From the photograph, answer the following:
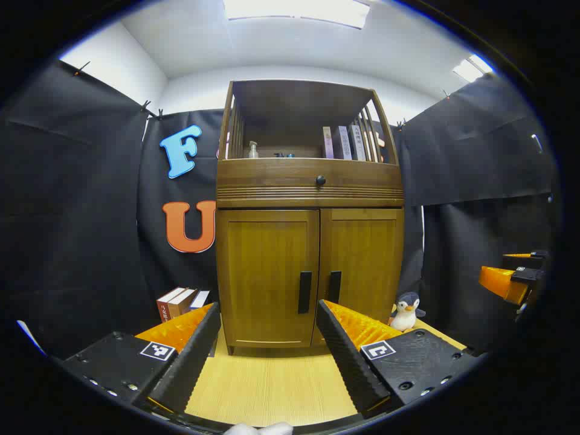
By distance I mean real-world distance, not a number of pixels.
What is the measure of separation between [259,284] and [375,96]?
32.74 inches

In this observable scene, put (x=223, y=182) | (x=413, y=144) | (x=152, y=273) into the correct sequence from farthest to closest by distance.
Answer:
(x=413, y=144), (x=152, y=273), (x=223, y=182)

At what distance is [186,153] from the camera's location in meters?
0.90

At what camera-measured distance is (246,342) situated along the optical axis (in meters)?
0.47

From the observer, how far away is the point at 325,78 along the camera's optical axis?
1.13 metres

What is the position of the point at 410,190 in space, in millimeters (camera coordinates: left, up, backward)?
(-835, 215, -1135)

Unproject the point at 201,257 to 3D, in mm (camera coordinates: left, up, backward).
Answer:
(445, -229, -885)

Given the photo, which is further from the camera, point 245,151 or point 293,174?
point 245,151

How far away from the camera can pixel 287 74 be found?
1.09m

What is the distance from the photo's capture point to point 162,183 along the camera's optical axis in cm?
87.4

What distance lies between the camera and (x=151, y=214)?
84.1 cm

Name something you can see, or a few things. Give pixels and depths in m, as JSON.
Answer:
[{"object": "brown wooden shoe cabinet", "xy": [310, 241], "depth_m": 0.490}]

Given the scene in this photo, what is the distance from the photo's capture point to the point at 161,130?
87.7 cm

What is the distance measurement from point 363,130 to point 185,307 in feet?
3.38

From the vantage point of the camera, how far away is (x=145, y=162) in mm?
836

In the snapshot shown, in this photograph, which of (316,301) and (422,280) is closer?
(316,301)

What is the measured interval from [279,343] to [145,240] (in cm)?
88.6

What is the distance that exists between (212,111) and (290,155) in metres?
0.62
